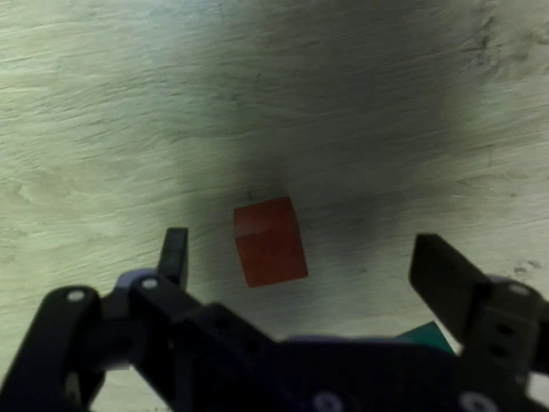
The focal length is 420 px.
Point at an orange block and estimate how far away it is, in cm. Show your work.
Position in the image: (269, 246)
Edge pixels: (260, 203), (277, 282)
Apparent size = √((277 - 260)² + (282 - 203)²) = 81 px
Physical size ≈ 5.3 cm
Depth = focal length × physical size / apparent size = 420 × 5.3 / 81 = 27.5 cm
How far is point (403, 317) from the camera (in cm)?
33.0
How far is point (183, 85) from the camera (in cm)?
25.6
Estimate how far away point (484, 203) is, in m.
0.285
